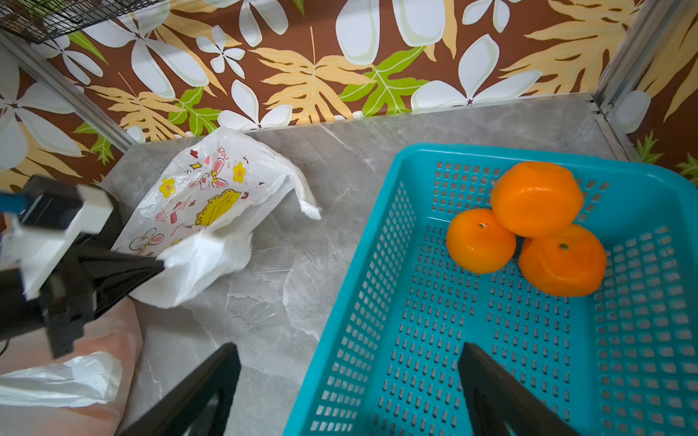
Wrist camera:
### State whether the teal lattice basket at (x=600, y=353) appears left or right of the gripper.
Right

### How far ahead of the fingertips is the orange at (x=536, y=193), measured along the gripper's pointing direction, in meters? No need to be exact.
0.16 m

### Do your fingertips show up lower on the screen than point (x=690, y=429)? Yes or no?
No

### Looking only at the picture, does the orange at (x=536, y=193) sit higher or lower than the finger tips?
Higher

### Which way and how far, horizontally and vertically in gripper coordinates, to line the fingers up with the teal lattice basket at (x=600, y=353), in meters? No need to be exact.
Right by 0.24 m, then down by 0.13 m

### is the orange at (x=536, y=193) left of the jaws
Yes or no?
No

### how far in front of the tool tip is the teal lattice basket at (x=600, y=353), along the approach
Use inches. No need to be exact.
4 in

